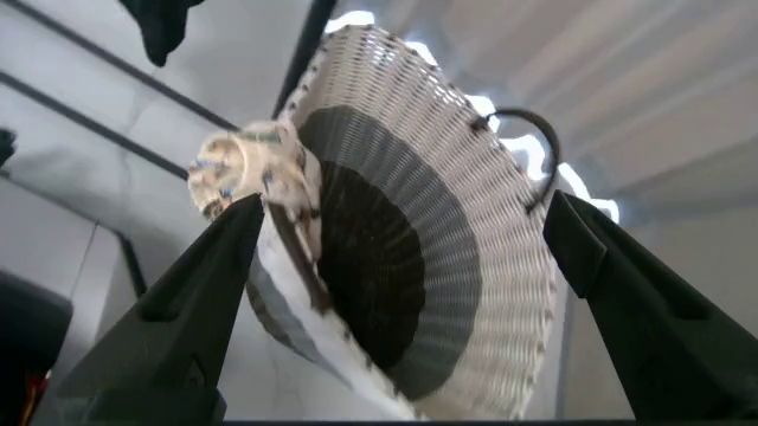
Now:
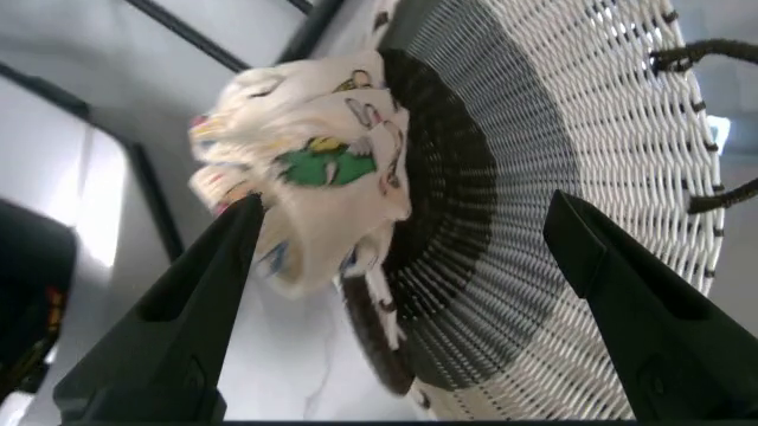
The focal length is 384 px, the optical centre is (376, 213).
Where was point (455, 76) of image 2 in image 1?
[372, 171]
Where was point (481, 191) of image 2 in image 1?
[411, 257]
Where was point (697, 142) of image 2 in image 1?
[513, 170]
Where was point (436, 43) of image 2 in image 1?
[353, 150]
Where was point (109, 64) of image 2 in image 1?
[113, 192]
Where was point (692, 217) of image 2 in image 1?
[531, 219]
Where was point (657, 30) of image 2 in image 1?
[468, 112]
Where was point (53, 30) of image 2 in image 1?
[75, 172]
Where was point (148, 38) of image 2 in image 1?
[145, 173]
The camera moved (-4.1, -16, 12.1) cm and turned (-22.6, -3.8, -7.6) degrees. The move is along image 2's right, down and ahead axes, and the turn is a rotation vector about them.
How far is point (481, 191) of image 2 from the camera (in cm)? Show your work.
Same point in image 1: (411, 257)
Lens distortion: small
Corrected for the turn = (411, 257) rotated by (22.6, 3.8, 7.6) degrees = (443, 109)
Shift in y = 109 - 191 = -82 px
Pixels from centre = 109 - 213 = -104 px
Depth = (focal length * move down - pixels from centre * move ahead) / shift = (384 * (-16) - (-104) * 12.1) / (-82) = (-6144 - (-1258.4)) / (-82) = -4885.6 / (-82) = 59.6 cm
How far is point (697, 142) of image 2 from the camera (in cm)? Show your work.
Same point in image 1: (513, 170)
Lens distortion: small
Corrected for the turn = (513, 170) rotated by (22.6, 3.8, 7.6) degrees = (579, 22)
Shift in y = 22 - 142 = -120 px
Pixels from centre = 22 - 213 = -191 px
Depth = (focal length * move down - pixels from centre * move ahead) / shift = (384 * (-16) - (-191) * 12.1) / (-120) = (-6144 - (-2311.1)) / (-120) = -3832.9 / (-120) = 31.9 cm
